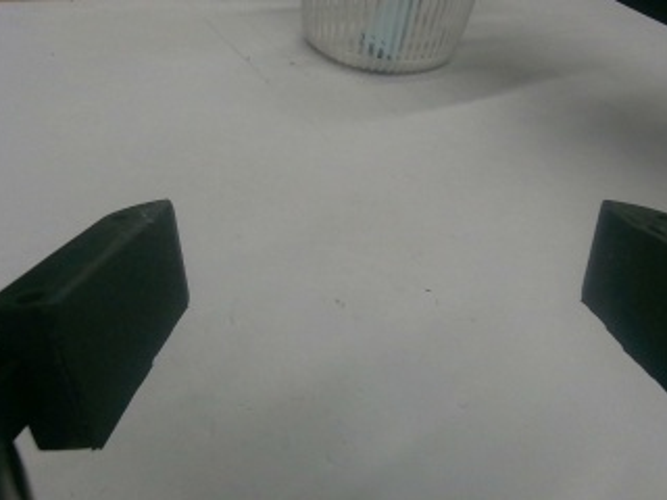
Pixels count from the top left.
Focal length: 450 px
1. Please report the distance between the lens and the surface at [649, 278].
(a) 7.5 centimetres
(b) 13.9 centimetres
a
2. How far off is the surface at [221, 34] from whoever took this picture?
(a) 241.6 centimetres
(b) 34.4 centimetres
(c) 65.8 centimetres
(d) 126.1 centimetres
b
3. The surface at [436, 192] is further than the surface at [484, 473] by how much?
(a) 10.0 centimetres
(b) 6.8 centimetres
a
